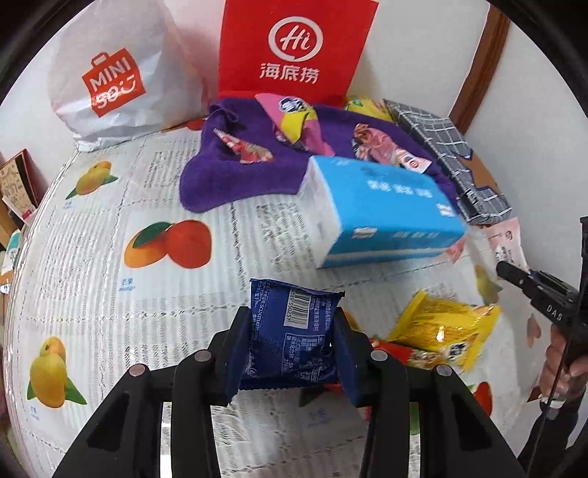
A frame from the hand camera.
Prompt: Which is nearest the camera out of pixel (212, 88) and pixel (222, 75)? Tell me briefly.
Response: Pixel (222, 75) is nearer the lens.

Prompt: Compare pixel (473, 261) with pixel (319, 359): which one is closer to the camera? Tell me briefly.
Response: Pixel (319, 359) is closer to the camera.

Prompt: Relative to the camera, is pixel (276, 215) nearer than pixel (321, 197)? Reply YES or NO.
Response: NO

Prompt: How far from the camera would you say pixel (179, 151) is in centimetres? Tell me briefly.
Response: Its depth is about 25.0 cm.

